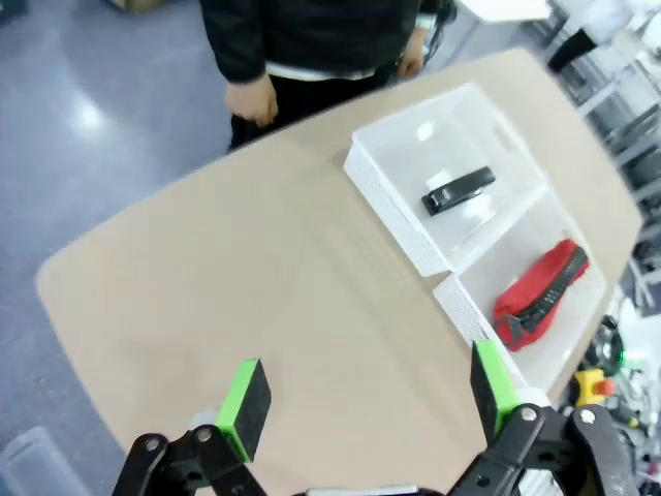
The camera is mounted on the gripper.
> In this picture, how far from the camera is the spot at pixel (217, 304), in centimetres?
41.5
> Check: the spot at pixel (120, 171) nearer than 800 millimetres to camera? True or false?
False.
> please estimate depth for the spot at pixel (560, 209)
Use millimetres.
551
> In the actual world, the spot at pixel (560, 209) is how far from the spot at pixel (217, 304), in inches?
21.8
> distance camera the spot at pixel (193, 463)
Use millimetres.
91
